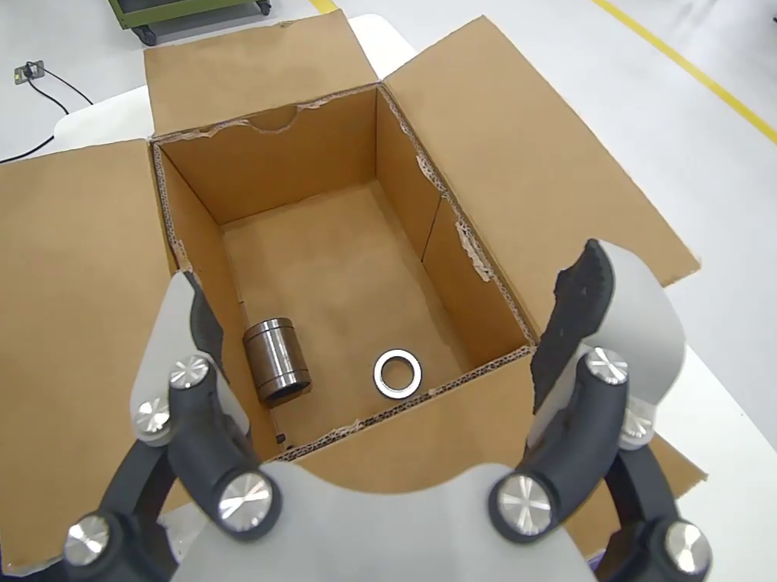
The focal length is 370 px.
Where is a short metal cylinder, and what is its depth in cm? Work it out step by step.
Position in the image: (275, 354)
Endpoints: (263, 321), (289, 399)
Size in the image = √((289 - 263)² + (399 - 321)²) = 82 px
Actual size ≈ 8.3 cm
Depth = focal length · actual size / size in the image = 370 · 8.3 / 82 = 37.5 cm
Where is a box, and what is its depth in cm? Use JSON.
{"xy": [418, 210], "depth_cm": 40.3}
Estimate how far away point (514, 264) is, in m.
0.283
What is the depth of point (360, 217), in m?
0.484
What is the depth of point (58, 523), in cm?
19.2
